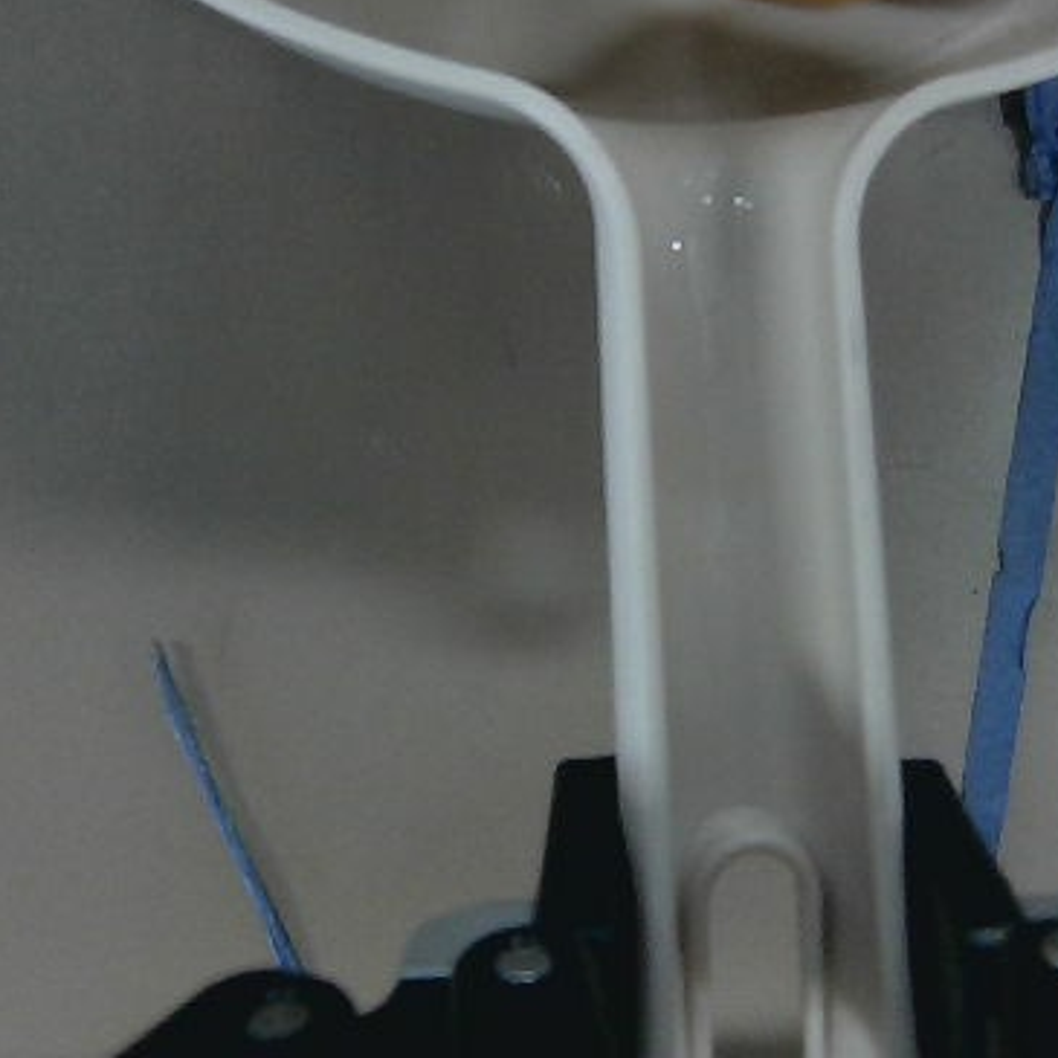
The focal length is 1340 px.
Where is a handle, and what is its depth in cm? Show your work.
Location: (749, 621)
Edges: (739, 129), (744, 973)
Apparent span = sqrt((744 - 739)**2 + (973 - 129)**2) = 844 px
True span ~ 9.3 cm
Distance = focal length * true span / apparent span = 1340 * 9.3 / 844 = 14.8 cm
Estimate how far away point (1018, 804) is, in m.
0.27
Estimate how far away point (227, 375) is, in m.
0.24
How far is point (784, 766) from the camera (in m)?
0.14
